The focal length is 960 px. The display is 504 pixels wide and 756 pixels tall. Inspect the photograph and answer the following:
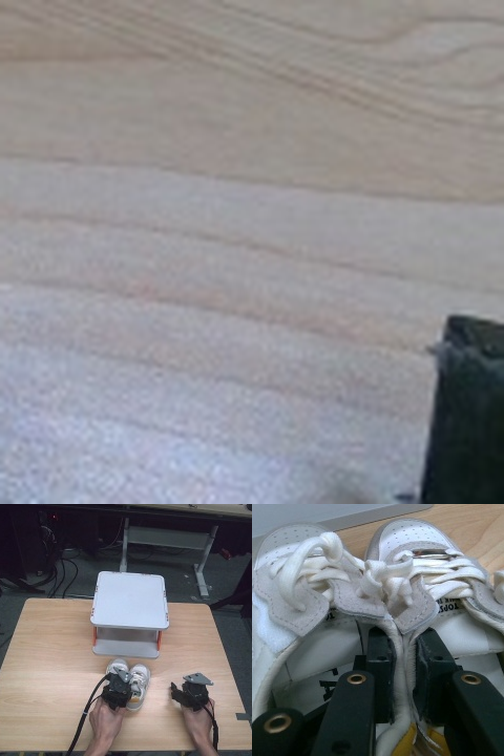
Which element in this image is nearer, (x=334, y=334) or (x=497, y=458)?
(x=497, y=458)

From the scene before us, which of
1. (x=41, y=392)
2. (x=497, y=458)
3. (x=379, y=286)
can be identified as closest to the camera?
(x=497, y=458)

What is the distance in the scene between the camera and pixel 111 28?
15.0cm

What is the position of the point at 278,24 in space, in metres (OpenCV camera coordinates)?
(0.003, -0.036, 0.159)

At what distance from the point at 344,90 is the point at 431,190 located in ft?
0.071

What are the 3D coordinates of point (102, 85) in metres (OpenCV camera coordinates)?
(-0.022, -0.025, 0.143)

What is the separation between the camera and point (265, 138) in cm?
14.4

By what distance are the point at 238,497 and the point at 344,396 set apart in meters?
0.020

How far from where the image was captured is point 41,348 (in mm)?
115

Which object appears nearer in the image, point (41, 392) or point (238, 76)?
point (41, 392)

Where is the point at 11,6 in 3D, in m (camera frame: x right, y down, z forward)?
(-0.038, -0.038, 0.149)

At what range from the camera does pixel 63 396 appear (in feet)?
0.366

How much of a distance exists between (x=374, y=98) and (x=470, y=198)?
22mm

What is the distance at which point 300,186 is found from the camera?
0.140 m

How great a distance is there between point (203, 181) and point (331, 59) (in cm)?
3.4

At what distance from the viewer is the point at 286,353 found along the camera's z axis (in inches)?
4.84

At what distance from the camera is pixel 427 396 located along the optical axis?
124 millimetres

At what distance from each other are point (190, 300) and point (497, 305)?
42 millimetres

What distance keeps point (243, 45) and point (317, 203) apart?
0.032 meters

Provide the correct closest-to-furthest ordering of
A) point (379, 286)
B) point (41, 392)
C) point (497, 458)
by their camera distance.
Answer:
point (497, 458) → point (41, 392) → point (379, 286)

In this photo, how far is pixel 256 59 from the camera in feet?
0.503

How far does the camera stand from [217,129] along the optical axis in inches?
5.62
